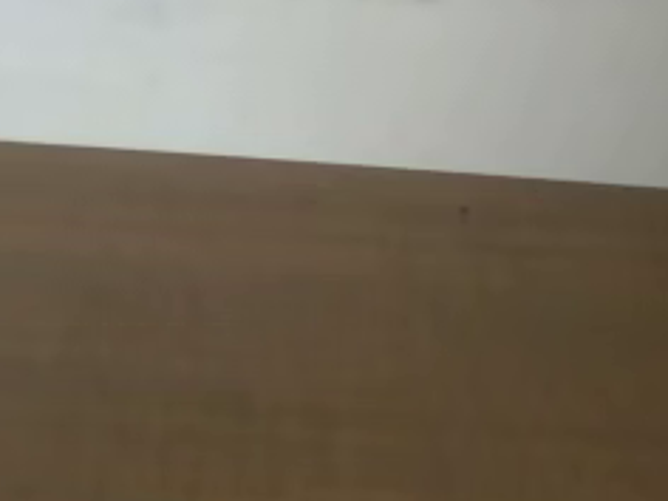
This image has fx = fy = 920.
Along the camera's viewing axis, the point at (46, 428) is 362 mm out.
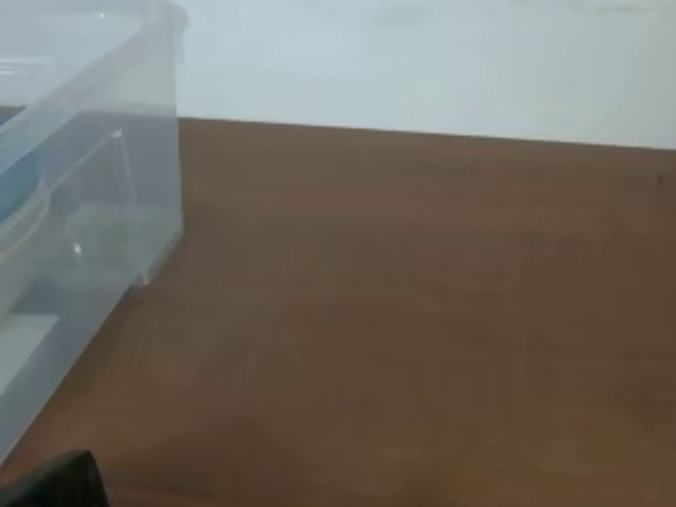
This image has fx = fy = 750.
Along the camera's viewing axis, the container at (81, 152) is 351 mm out.
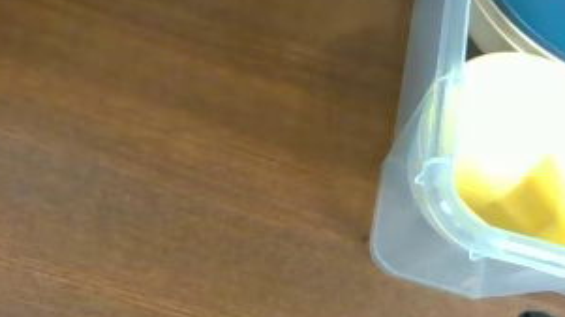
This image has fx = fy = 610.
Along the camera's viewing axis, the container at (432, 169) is 268 mm out.
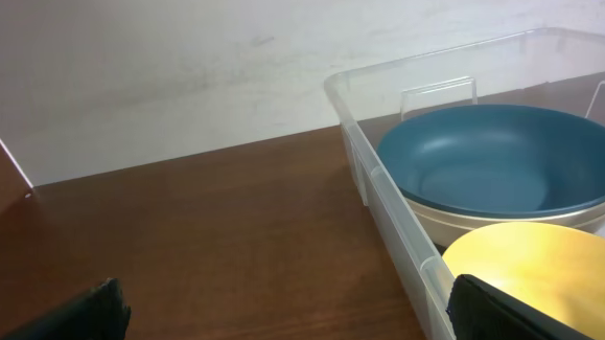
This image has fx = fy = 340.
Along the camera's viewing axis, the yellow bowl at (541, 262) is 236 mm out.
